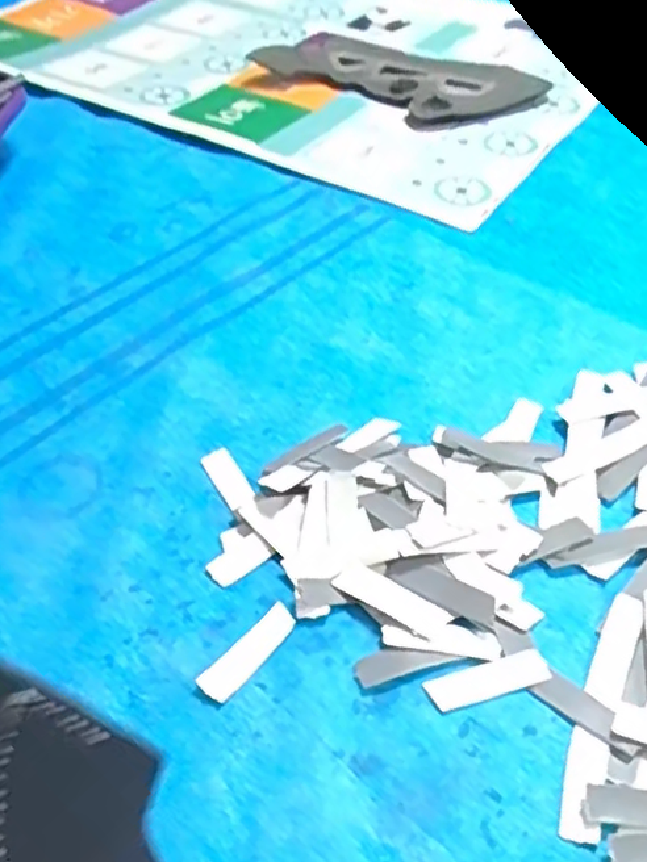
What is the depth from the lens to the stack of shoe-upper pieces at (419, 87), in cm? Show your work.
Edges: (251, 54), (534, 106)
Real size across the line of sight ≈ 20.0 cm
Apparent size = sqrt((534 - 251)^2 + (106 - 54)^2) = 288 px
Focal length ≈ 790 px
Depth = focal length * real size / apparent size = 790 * 20.0 / 288 = 54.9 cm
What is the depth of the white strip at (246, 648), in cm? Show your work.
Edges: (289, 611), (205, 696)
Real size across the line of sight ≈ 4.6 cm
Apparent size = sqrt((289 - 205)^2 + (696 - 611)^2) = 120 px
Depth = focal length * real size / apparent size = 790 * 4.6 / 120 = 30.3 cm
